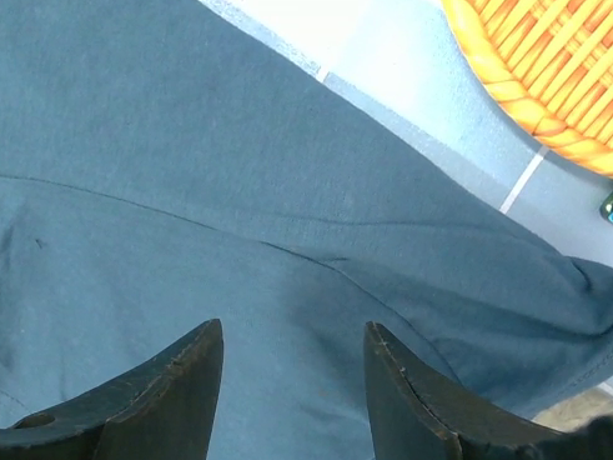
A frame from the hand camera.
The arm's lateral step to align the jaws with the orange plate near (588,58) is 3.7 inches right.
